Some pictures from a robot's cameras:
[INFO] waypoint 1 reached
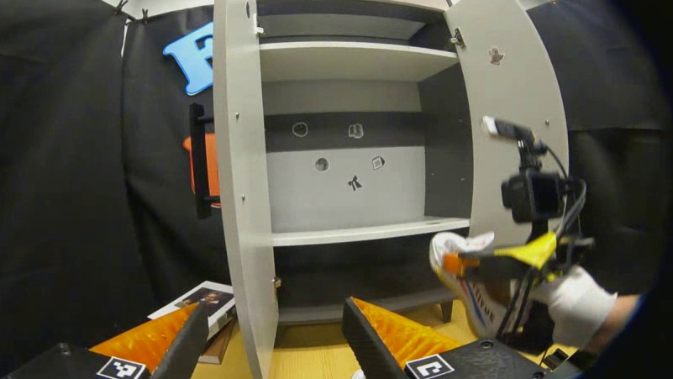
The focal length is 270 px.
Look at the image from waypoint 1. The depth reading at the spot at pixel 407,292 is 0.584 m.
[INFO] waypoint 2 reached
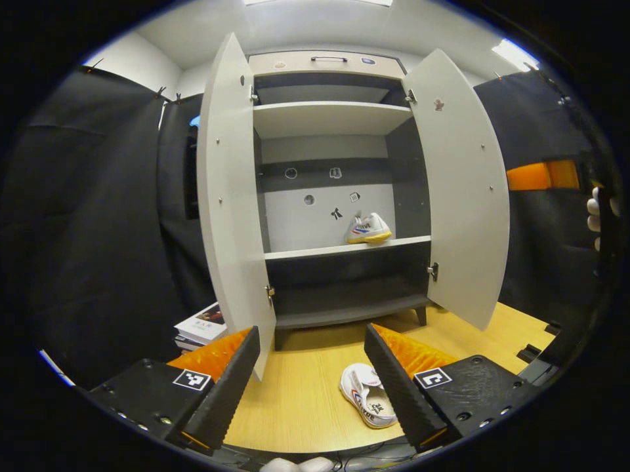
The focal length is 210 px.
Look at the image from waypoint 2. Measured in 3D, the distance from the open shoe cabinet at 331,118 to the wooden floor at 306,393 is 0.810 m.
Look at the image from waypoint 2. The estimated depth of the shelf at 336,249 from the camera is 0.482 m.
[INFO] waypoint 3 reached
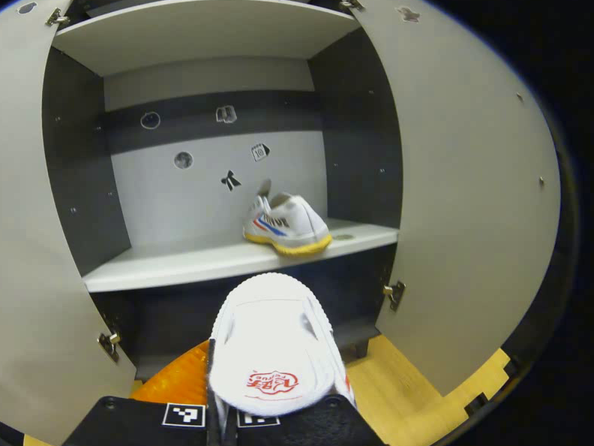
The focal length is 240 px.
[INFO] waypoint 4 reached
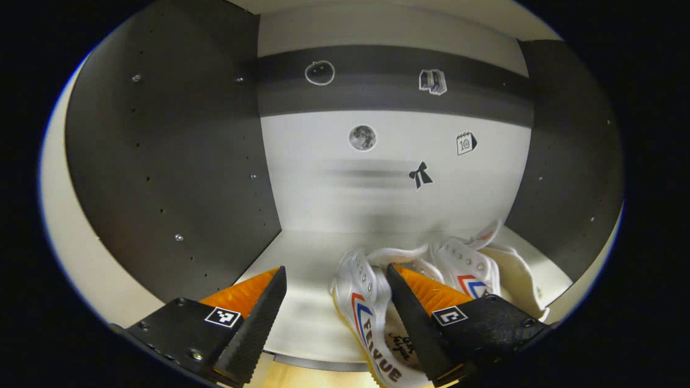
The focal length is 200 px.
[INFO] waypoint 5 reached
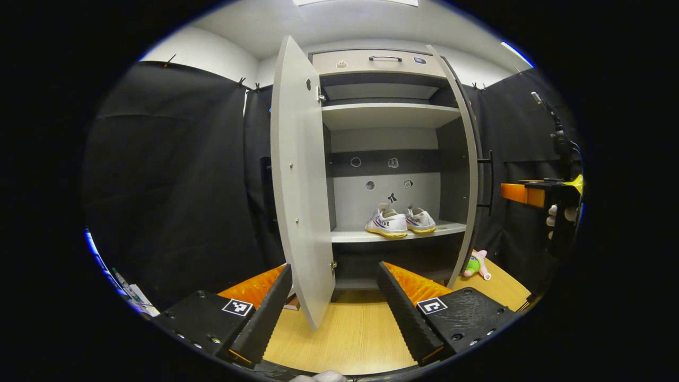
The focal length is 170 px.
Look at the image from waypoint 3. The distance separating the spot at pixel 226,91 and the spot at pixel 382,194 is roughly 0.378 m.
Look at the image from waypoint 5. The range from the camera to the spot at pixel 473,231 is 0.390 m.
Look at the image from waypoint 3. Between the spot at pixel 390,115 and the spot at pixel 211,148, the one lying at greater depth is the spot at pixel 211,148.
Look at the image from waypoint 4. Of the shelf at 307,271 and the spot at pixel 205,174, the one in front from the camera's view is the spot at pixel 205,174.
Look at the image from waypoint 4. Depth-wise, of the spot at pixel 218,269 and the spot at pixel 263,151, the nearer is the spot at pixel 218,269.
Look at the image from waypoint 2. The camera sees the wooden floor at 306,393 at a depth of 0.328 m.
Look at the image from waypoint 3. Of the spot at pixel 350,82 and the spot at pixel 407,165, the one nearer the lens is the spot at pixel 407,165.
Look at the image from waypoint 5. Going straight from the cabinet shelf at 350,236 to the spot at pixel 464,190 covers 0.429 m.
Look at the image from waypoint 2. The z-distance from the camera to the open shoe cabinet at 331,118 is 0.534 m.
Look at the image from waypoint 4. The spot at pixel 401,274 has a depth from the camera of 0.131 m.
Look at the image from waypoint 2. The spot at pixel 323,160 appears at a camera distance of 0.685 m.
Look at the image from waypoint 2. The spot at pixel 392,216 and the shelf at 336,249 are 0.369 m apart.
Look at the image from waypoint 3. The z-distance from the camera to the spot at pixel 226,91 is 0.423 m.
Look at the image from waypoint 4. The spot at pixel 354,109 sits 0.251 m from the camera.
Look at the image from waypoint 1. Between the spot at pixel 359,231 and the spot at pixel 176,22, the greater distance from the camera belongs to the spot at pixel 176,22.
